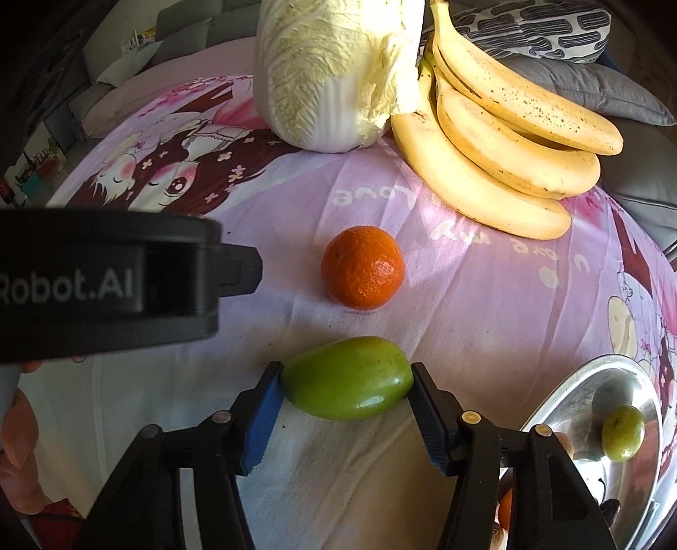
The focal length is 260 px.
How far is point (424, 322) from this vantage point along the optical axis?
12.9 centimetres

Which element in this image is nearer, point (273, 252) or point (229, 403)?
point (229, 403)

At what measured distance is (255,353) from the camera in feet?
0.406

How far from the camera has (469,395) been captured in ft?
0.371

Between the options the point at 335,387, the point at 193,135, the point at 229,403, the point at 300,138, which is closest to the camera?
the point at 335,387

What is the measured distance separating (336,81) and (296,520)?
228mm

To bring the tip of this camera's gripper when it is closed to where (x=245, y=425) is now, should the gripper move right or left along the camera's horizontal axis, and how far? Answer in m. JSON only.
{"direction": "left", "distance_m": 0.032}

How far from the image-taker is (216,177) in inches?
6.95

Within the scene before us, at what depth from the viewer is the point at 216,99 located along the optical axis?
24.7cm

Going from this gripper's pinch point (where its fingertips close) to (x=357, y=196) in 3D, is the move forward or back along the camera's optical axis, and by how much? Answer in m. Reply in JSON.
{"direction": "forward", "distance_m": 0.030}

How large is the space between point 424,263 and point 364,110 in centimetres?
10.4

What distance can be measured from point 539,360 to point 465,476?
0.347 ft

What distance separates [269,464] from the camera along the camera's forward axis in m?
0.102

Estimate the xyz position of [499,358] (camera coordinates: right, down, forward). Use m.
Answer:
(0.083, 0.032, 0.119)

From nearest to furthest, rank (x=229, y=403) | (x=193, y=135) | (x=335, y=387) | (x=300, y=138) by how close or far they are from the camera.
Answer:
1. (x=335, y=387)
2. (x=229, y=403)
3. (x=300, y=138)
4. (x=193, y=135)

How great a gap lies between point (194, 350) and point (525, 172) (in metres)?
0.222

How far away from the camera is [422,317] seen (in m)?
0.131

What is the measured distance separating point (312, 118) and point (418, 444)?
0.646 feet

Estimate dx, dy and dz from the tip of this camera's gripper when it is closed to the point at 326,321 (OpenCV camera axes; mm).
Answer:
(-10, -25, 1)

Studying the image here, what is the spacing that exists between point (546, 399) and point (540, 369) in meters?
0.037

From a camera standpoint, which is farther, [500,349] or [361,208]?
[361,208]

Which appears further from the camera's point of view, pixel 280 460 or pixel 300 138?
pixel 300 138

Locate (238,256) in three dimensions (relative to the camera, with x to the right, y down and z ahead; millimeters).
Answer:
(-39, -15, 90)

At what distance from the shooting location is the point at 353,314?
0.132m

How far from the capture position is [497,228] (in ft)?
0.510

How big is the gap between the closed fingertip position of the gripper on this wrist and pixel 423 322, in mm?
47

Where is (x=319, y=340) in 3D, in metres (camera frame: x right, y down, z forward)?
(-0.012, 0.021, 0.127)
